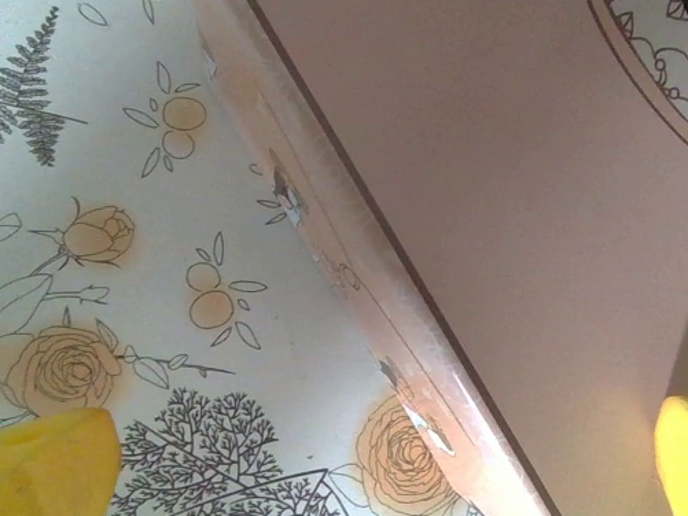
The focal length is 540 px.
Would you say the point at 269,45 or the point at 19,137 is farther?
the point at 19,137

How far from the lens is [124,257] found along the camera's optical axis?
161 mm

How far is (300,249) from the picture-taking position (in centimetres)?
17.0

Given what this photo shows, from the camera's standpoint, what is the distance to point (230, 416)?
0.162 metres

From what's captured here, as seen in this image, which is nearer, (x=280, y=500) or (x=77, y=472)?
(x=77, y=472)

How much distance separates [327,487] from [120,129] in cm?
12.5

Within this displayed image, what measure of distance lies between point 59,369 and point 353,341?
0.277 ft

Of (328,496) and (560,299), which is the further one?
(328,496)

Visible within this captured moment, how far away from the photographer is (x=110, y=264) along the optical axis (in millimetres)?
160

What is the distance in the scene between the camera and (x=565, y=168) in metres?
0.097

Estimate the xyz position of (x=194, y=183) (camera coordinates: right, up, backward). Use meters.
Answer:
(-0.046, 0.023, -0.166)

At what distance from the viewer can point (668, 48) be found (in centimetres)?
10.2

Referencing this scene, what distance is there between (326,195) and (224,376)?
0.081 m

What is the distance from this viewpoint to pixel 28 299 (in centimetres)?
15.6

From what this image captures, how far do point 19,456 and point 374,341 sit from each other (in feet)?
0.299

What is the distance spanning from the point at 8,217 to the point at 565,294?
5.91 inches

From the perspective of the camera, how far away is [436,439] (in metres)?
0.147

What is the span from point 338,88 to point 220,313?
3.63 inches

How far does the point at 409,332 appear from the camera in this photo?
0.106m

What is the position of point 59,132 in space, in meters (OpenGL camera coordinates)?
(-0.084, 0.037, -0.161)

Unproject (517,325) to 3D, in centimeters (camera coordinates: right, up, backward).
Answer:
(3.0, -1.2, -9.3)
